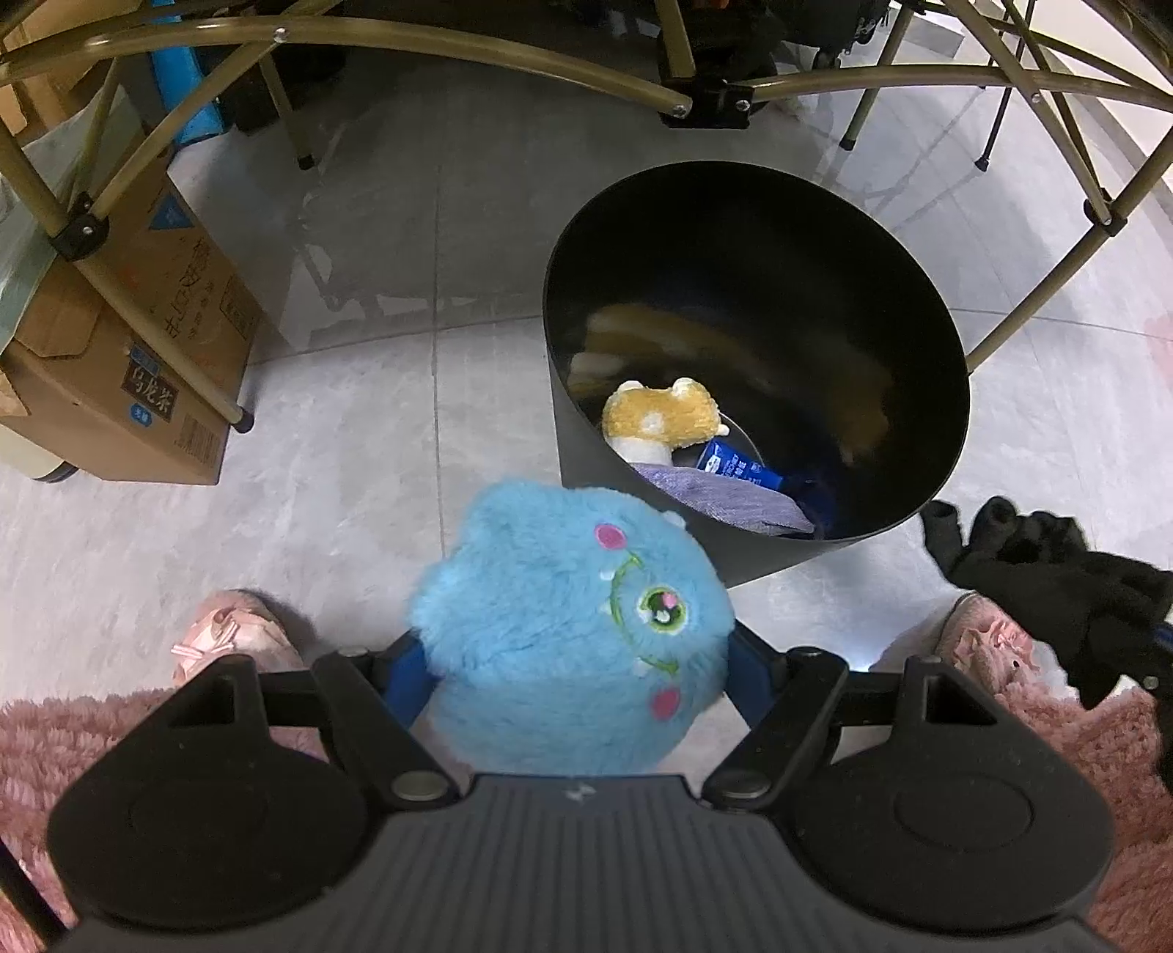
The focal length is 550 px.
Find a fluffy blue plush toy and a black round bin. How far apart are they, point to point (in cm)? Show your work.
Fluffy blue plush toy: pixel (576, 623), depth ≈ 12.5 cm
Black round bin: pixel (743, 279), depth ≈ 35.4 cm
Offset across the image ≈ 21.3 cm
Depth offset = 35.4 - 12.5 = 22.9 cm
Distance = √(offset across the image² + depth offset²) = √(21.3² + 22.9²) = 31.3 cm
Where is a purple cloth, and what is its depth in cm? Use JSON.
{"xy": [743, 504], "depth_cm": 39.1}
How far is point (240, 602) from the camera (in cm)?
39.7
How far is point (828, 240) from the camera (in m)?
0.286
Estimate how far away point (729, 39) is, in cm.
51.6
